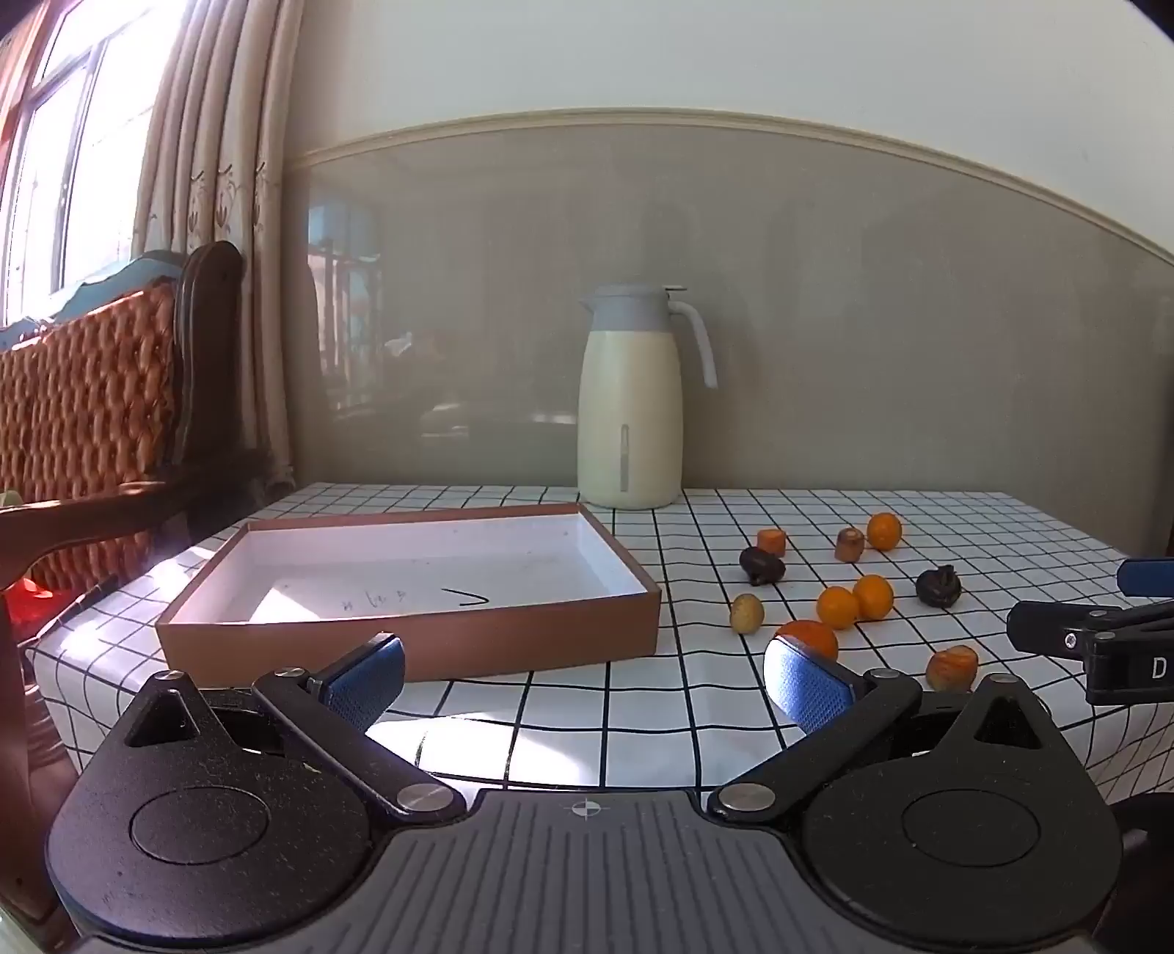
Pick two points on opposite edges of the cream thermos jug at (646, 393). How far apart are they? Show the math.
Actual size ≈ 26.9 cm
Edge pixels: (637, 509), (655, 286)
Apparent size = √((655 - 637)² + (509 - 286)²) = 224 px
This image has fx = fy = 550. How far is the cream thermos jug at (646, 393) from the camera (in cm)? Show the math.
Distance = focal length · actual size / apparent size = 550 · 26.9 / 224 = 66.0 cm
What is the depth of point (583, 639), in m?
0.333
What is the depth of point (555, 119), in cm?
66.3
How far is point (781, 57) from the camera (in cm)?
61.6
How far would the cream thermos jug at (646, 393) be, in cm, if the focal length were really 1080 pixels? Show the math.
Distance = focal length · actual size / apparent size = 1080 · 26.9 / 224 = 129.7 cm
